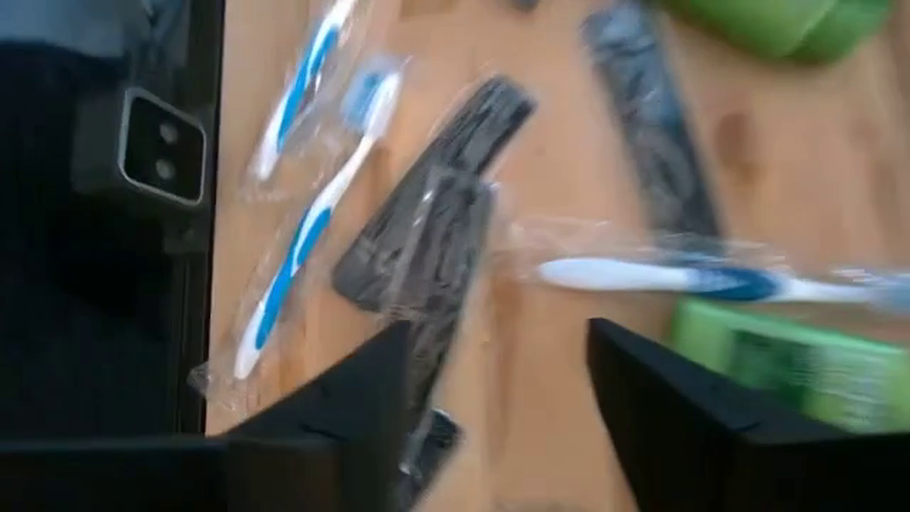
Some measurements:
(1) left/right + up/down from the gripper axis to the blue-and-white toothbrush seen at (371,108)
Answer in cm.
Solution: Left by 5.5 cm, then up by 4.5 cm
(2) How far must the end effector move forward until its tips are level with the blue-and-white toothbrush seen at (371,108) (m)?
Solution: 0.135 m
